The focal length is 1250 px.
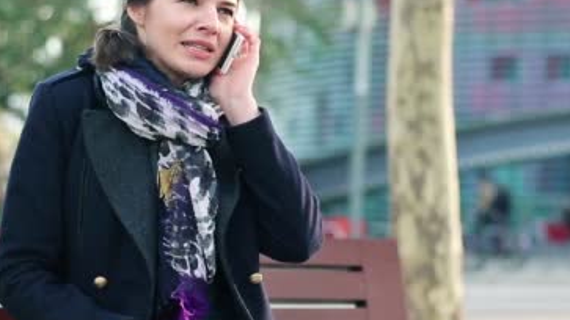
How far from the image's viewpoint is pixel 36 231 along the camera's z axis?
276 cm

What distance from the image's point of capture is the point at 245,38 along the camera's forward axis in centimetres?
304

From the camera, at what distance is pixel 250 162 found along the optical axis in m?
2.91

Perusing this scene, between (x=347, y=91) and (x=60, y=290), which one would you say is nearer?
(x=60, y=290)

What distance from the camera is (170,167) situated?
2.87 metres

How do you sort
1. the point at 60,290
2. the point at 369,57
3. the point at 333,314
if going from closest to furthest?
the point at 60,290, the point at 333,314, the point at 369,57

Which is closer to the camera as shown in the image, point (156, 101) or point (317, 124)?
point (156, 101)

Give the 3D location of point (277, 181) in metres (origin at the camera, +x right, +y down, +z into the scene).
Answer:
(-0.02, 0.05, 2.92)

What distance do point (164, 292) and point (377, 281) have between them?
136 centimetres

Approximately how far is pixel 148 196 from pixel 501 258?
23652mm

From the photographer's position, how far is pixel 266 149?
9.54 feet

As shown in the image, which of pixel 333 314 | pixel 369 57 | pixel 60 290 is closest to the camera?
pixel 60 290

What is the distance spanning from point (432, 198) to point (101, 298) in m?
4.01

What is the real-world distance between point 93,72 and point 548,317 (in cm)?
1219

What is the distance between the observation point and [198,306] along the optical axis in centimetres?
284

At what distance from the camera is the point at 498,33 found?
40.0 m

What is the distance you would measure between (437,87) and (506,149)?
29.3 m

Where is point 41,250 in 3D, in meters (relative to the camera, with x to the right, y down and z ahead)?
(-0.53, 0.20, 2.76)

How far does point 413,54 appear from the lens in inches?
264

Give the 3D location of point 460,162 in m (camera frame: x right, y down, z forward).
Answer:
(5.10, 0.07, 36.14)

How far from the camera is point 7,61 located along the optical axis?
80.8 ft

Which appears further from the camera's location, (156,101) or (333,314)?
(333,314)

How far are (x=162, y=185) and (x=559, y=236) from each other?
28551 millimetres
